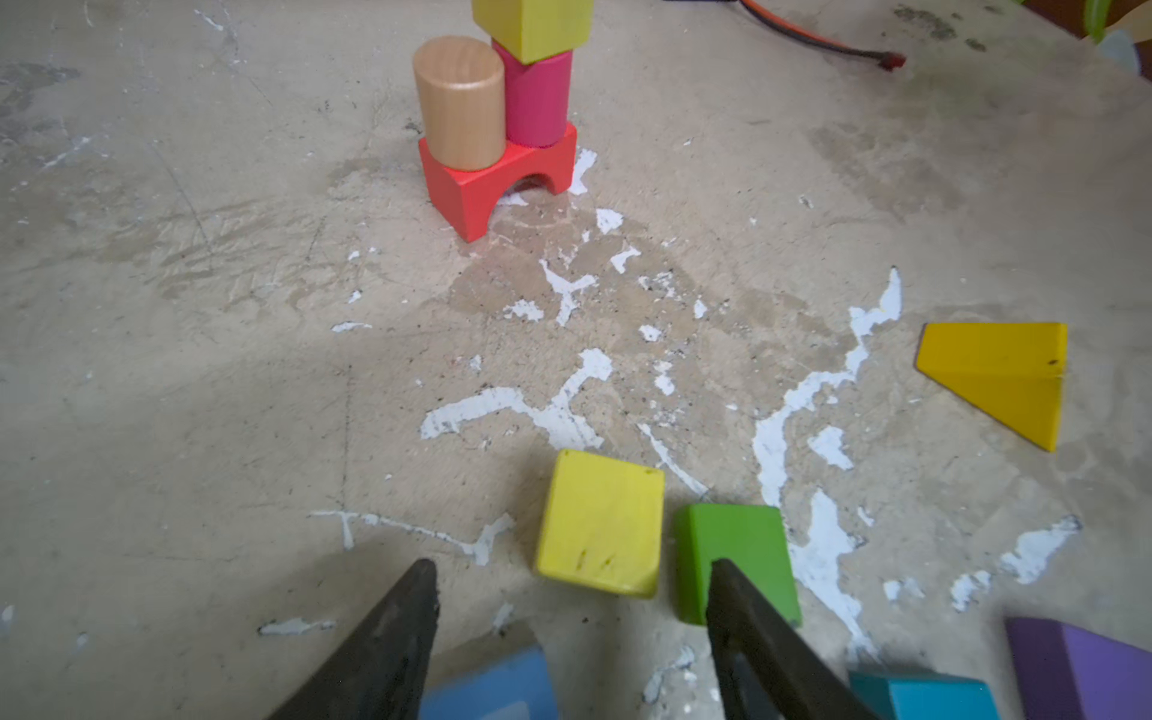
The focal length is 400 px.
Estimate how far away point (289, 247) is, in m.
0.163
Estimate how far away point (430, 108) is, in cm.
13.6
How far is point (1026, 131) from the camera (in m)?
0.284
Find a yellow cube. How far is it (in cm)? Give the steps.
Location: (597, 548)
Edge pixels: (544, 511), (660, 534)
Apparent size = sqrt((660 - 544)^2 + (534 - 511)^2) = 118 px
Actual size ≈ 3.0 cm
Distance from the camera = focal length * actual size / apparent size = 400 * 3.0 / 118 = 10.2 cm
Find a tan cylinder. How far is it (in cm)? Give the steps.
Location: (458, 66)
Edge pixels: (421, 110), (504, 95)
Apparent size = sqrt((504 - 421)^2 + (110 - 95)^2) = 84 px
Actual size ≈ 2.8 cm
Distance from the camera = focal length * actual size / apparent size = 400 * 2.8 / 84 = 13.3 cm
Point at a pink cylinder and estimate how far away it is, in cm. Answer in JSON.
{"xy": [537, 83], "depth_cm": 14.5}
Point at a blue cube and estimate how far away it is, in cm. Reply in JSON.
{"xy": [902, 696], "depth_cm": 10.5}
